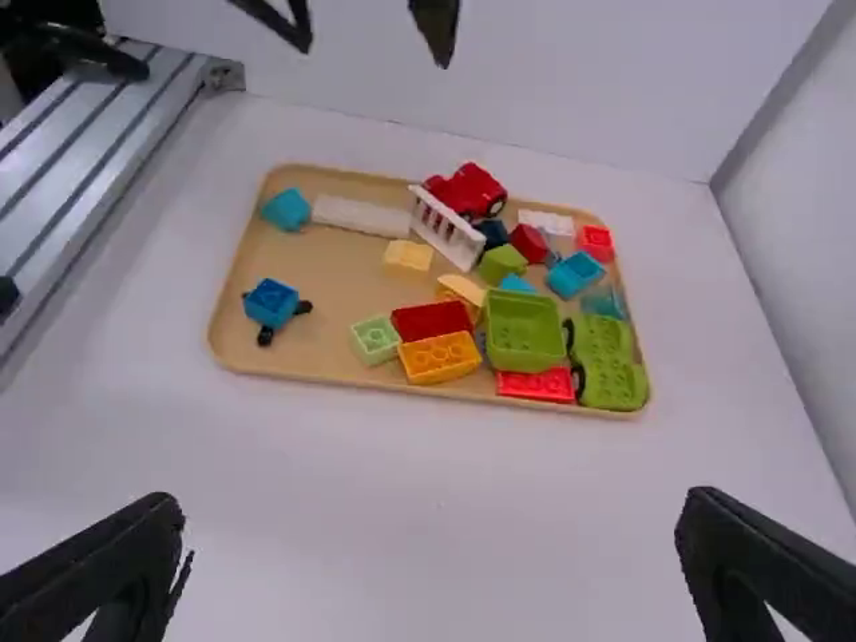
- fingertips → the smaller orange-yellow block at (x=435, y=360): 327 millimeters
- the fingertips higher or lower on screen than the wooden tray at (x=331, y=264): lower
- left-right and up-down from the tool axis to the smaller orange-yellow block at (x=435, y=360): right by 2 millimeters, down by 135 millimeters
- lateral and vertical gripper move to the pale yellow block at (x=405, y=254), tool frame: left by 25 millimeters, down by 82 millimeters
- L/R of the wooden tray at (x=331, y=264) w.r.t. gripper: left
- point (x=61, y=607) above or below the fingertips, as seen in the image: below
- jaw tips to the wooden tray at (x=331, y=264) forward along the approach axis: 402 millimeters
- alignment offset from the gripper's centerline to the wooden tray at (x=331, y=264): left by 96 millimeters, down by 90 millimeters
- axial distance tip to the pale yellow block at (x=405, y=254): 405 millimeters
